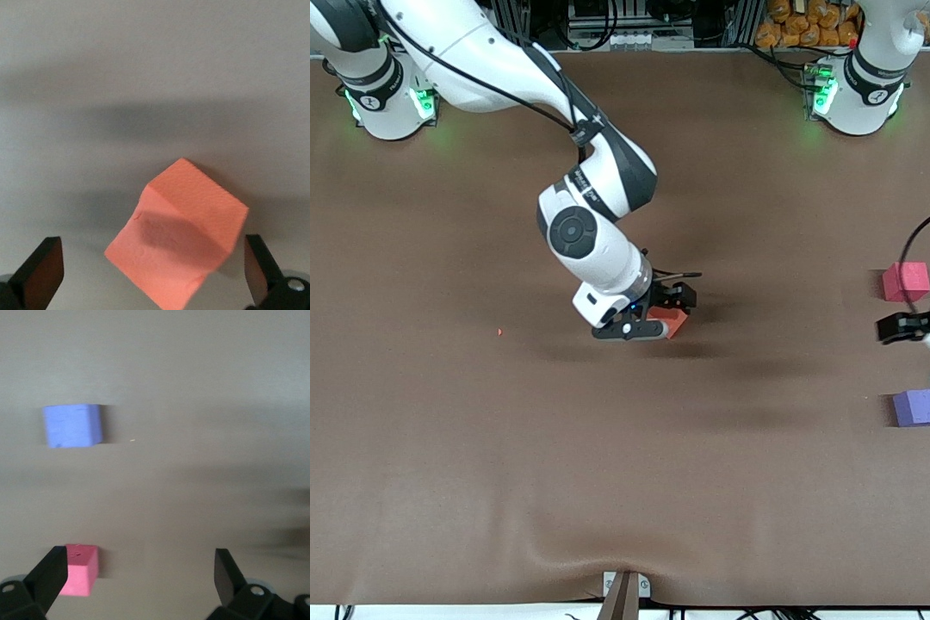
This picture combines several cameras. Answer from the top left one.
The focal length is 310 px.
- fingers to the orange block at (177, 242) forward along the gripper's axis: 2 centimeters.
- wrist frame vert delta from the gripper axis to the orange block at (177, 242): Down by 1 centimeter.
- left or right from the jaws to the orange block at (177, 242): Right.
